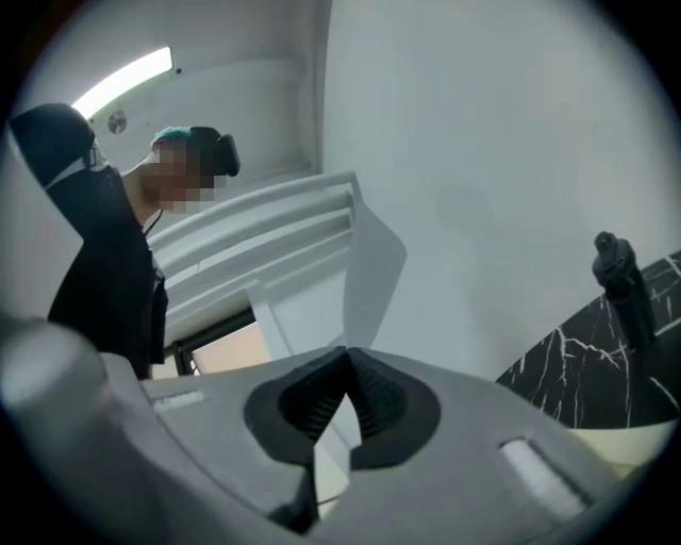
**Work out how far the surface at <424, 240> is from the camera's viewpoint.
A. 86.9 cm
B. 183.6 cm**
A.

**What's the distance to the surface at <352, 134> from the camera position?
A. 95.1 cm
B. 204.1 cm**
A.

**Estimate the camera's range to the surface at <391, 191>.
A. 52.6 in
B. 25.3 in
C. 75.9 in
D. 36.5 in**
D.

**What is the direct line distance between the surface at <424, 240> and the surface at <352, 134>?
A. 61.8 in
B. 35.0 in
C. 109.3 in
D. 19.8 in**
B.

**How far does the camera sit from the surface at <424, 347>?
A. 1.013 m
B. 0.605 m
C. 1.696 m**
A.

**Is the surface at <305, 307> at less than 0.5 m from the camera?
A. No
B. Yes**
A.

